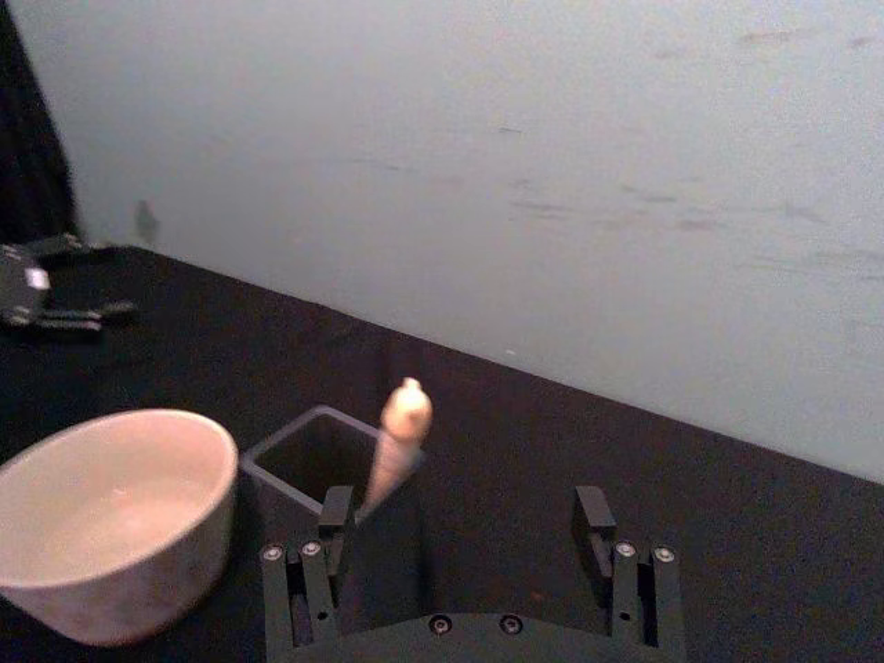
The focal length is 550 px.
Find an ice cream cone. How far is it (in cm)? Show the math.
Location: (398, 442)
Endpoints: (376, 447), (419, 456)
Apparent size = √((419 − 376)² + (456 − 447)²) = 44 px
Real size ≈ 1.8 cm
Distance = focal length × real size ÷ apparent size = 550 × 1.8 ÷ 44 = 22.5 cm
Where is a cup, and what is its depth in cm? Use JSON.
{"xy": [112, 518], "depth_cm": 34.1}
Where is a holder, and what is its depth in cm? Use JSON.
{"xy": [307, 456], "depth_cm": 26.1}
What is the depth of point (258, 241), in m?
0.690
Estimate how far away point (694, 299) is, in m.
0.418
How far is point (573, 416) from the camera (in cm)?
45.6
